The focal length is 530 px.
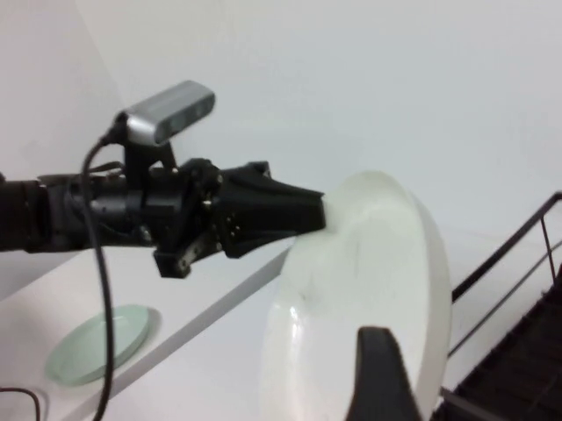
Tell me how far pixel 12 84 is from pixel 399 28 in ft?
2.707

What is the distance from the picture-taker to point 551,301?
0.563 metres

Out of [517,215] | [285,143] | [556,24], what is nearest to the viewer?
[556,24]

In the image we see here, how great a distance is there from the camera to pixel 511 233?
70.6 centimetres

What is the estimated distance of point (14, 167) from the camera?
3.725 ft

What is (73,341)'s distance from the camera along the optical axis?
0.837 meters

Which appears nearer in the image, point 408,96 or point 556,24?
point 556,24

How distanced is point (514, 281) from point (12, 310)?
90.6 centimetres

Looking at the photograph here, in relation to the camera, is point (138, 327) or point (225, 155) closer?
point (138, 327)

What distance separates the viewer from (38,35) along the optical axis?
1.114 m

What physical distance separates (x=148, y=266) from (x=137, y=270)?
0.024m

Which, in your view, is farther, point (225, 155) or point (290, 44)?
point (225, 155)

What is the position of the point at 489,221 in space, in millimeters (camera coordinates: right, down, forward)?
(285, -1, 728)

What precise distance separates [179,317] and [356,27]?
0.477m

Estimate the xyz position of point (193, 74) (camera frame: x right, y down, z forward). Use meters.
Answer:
(-0.163, -0.282, 1.015)

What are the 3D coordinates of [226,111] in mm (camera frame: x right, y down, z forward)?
(-100, -211, 1018)

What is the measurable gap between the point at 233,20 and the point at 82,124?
535 millimetres

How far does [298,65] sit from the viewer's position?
80.9 centimetres

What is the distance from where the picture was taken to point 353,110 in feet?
2.572

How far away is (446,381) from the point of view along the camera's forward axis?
1.754ft

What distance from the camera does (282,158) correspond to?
973mm

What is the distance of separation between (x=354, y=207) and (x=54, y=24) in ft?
3.415

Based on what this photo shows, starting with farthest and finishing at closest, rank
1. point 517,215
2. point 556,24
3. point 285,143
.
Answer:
point 285,143, point 517,215, point 556,24
